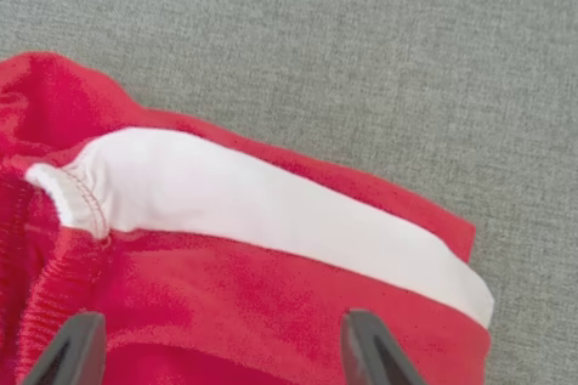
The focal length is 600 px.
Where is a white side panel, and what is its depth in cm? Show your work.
Location: (266, 218)
Opposite edges: (41, 162), (457, 258)
Size in the image = sqrt((457 - 41)^2 + (258 - 162)^2) = 427 px
Actual size: about 11.0 cm
Distance = focal length * actual size / size in the image = 600 * 11.0 / 427 = 15.5 cm
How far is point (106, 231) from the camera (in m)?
0.15
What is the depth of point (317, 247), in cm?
15.1
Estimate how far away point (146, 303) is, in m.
0.15
